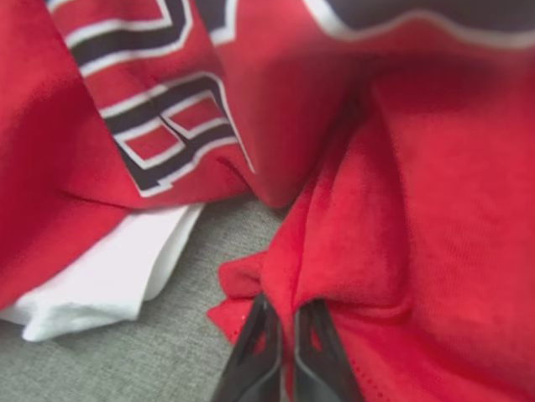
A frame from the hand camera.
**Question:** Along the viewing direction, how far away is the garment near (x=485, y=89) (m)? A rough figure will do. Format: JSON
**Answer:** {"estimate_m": 0.07}

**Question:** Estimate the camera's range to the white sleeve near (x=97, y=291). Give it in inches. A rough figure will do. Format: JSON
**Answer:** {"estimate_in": 5}

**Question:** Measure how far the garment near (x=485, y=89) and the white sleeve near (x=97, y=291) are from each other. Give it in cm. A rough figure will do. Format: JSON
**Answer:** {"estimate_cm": 10}

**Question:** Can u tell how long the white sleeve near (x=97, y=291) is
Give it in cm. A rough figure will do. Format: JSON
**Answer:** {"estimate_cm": 6}

